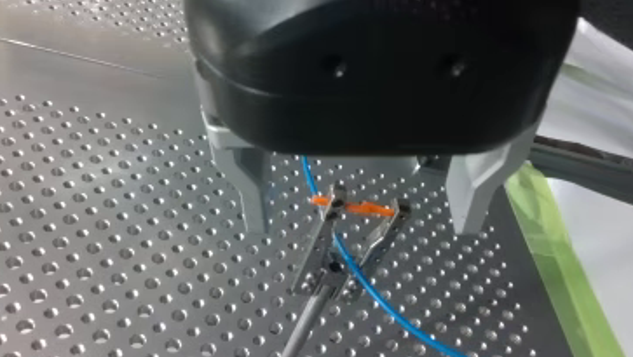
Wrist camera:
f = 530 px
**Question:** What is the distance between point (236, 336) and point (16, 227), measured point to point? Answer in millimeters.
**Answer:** The distance from point (236, 336) to point (16, 227) is 154 millimeters.

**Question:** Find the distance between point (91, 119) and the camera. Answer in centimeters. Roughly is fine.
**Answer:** Seen from the camera, point (91, 119) lies at a depth of 42 centimeters.

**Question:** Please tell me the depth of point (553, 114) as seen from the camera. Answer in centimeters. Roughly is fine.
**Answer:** In camera coordinates, point (553, 114) has a depth of 66 centimeters.

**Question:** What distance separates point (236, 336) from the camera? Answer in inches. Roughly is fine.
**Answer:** Point (236, 336) sits 13 inches from the camera.

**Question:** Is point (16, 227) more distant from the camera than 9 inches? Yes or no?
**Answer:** yes

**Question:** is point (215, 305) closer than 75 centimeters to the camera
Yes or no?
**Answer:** yes

